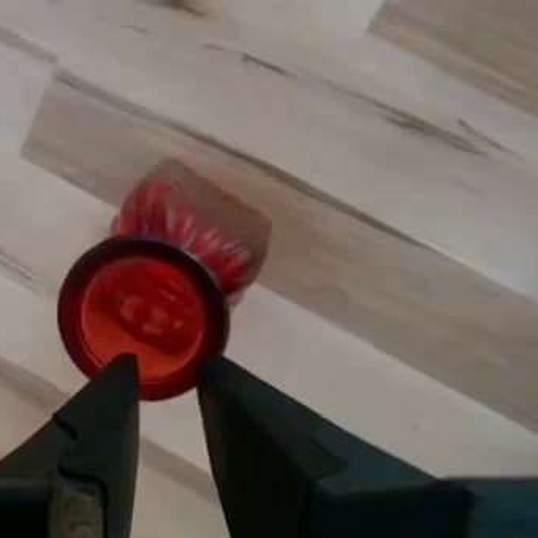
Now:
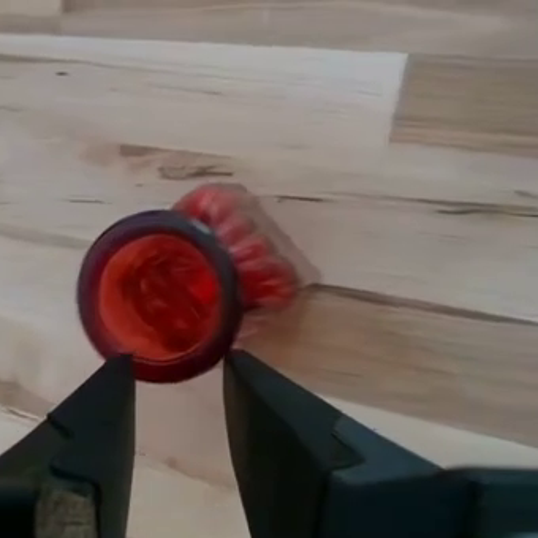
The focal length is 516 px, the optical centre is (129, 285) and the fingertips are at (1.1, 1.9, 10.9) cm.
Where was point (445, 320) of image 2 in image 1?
[351, 222]
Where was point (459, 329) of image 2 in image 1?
[359, 233]
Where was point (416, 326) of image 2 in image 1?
[324, 221]
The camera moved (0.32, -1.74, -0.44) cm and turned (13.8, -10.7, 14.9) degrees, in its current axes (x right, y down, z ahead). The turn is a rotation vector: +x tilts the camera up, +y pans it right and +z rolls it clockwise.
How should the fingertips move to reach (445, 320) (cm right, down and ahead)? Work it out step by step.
Same point in image 1: (351, 222)
Lens distortion: small
Without the rotation = (351, 222) rotated by (-13.8, 10.7, -14.9) degrees = (461, 272)
Disparity in y = 272 - 320 = -48 px
Pixels from centre = 272 - 285 = -13 px
Depth = (focal length * move down - pixels from centre * move ahead) / disparity = (516 * (-1.74) - (-13) * (-0.44)) / (-48) = (-897.84 - 5.72) / (-48) = -903.56 / (-48) = 18.8 cm
Right of the camera = (x - centre x) * depth / focal length = (445 - 129) * 18.8 / 516 = 11.5 cm
Down from the camera = (y - centre y) * depth / focal length = (320 - 285) * 18.8 / 516 = 1.3 cm
From the fingertips = (right, down, depth) - fingertips = (11.5, 1.3, 18.8) - (1.1, 1.9, 10.9) = (10.4, -0.6, 7.9) cm
Would closing now pinch that exact spot? no
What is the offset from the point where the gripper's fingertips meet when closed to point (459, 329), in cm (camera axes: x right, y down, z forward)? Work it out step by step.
Same point in image 1: (359, 233)
Lens distortion: small
Without the rotation = (359, 233) rotated by (-13.8, 10.7, -14.9) degrees = (475, 281)
Disparity in y = 281 - 329 = -48 px
Pixels from centre = 281 - 285 = -4 px
Depth = (focal length * move down - pixels from centre * move ahead) / disparity = (516 * (-1.74) - (-4) * (-0.44)) / (-48) = (-897.84 - 1.76) / (-48) = -899.6 / (-48) = 18.7 cm
Right of the camera ~ 12.1 cm
Down from the camera ~ 1.6 cm
From the fingertips = (right, down, depth) - fingertips = (12.1, 1.6, 18.7) - (1.1, 1.9, 10.9) = (11.0, -0.3, 7.8) cm
Would closing now pinch that exact spot? no
